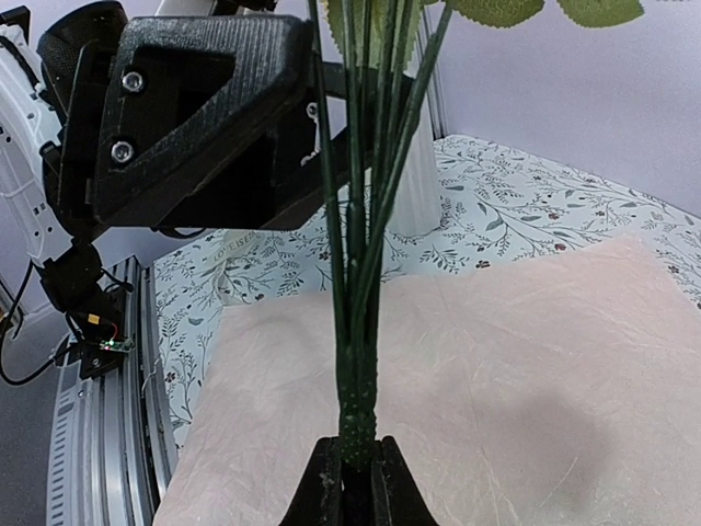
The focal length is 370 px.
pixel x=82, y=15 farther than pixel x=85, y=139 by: 0.025 m
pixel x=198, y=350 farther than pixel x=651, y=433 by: 0.196 m
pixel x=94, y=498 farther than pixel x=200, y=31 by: 0.173 m
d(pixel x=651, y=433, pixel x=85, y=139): 0.377 m
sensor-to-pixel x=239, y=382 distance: 0.341 m
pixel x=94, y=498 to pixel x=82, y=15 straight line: 0.382 m
